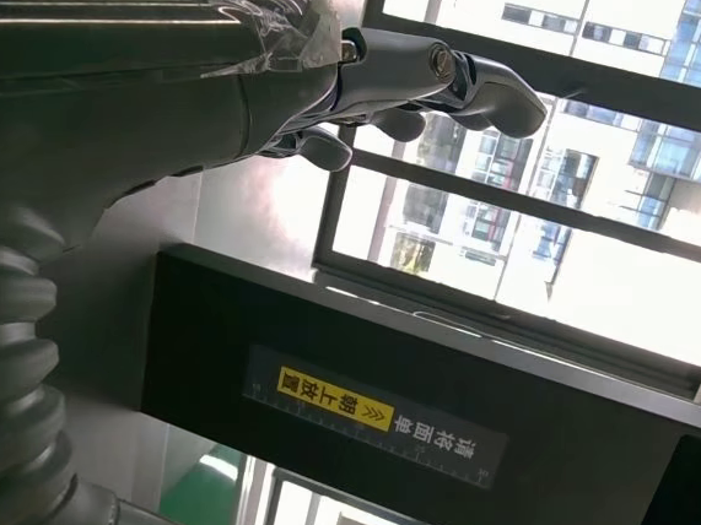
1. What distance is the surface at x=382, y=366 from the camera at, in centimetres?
35.9 centimetres.
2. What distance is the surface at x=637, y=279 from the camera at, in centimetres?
198.0 centimetres.
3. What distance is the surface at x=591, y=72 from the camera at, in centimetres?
188.6 centimetres.
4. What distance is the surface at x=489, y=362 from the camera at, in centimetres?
33.4 centimetres.
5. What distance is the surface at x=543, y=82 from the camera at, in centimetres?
196.0 centimetres.
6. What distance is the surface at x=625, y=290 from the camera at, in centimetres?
200.8 centimetres.
